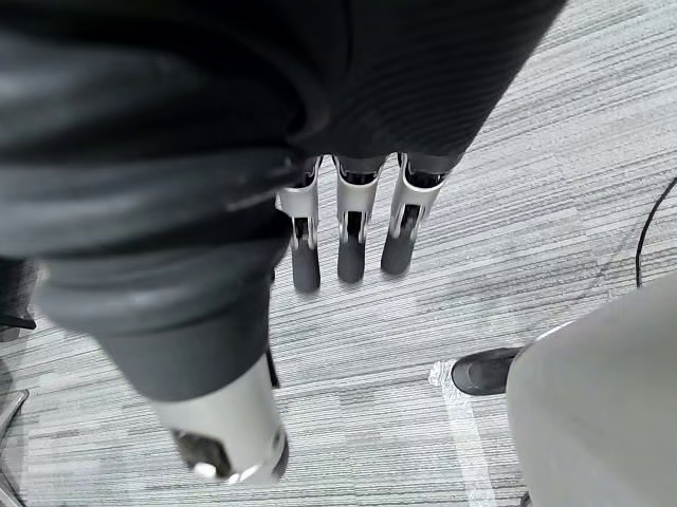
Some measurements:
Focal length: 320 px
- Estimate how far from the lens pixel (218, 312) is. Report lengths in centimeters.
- 5.5 cm, roughly.
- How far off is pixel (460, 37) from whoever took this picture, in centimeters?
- That's 4.9 cm.
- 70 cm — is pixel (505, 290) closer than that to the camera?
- Yes.
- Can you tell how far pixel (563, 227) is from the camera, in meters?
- Roughly 0.517 m.
